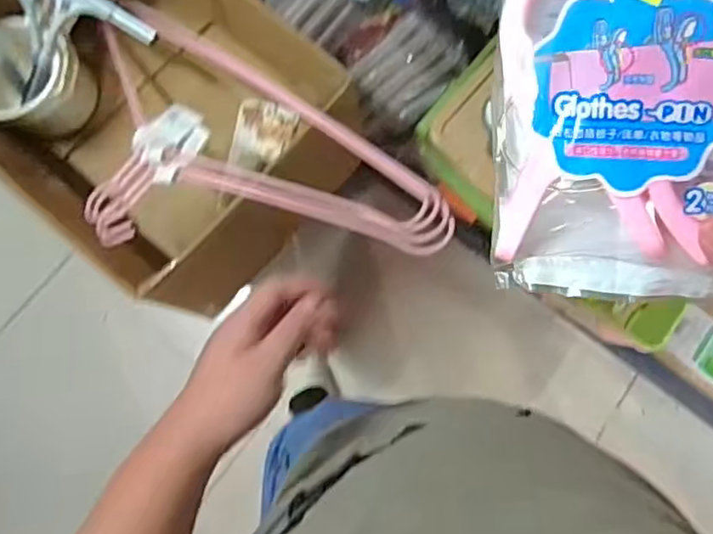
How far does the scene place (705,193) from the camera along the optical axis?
25.8 cm

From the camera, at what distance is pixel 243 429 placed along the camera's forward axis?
0.44 meters

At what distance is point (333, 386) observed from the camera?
4.821 ft

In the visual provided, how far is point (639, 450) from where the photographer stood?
1.40 metres

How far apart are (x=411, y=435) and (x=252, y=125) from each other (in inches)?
30.49

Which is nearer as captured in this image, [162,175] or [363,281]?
[162,175]

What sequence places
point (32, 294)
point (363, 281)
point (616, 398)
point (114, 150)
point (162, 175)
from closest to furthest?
point (162, 175) → point (114, 150) → point (616, 398) → point (363, 281) → point (32, 294)

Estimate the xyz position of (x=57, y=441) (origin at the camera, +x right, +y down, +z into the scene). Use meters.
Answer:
(-0.705, 0.404, 1.719)

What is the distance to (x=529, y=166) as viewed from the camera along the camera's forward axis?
0.910 ft

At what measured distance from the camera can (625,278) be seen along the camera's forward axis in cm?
29.2

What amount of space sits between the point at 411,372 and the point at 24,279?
3.241 feet

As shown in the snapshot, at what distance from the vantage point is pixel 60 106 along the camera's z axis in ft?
3.46

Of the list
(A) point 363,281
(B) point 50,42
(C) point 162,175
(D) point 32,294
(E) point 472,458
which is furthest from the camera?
(D) point 32,294

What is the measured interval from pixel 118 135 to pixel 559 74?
1.02 meters

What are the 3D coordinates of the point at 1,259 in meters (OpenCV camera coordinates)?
(-0.852, -0.035, 1.689)

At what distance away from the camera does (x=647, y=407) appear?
1.37 meters

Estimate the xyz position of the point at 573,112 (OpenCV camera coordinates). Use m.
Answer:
(0.094, -0.067, 0.257)

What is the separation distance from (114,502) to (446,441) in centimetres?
20.2

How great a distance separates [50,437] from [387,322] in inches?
34.29

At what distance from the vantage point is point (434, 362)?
1.50m

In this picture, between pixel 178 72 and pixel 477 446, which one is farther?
pixel 178 72

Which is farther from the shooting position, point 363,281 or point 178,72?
point 363,281

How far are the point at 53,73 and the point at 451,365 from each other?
3.244 feet
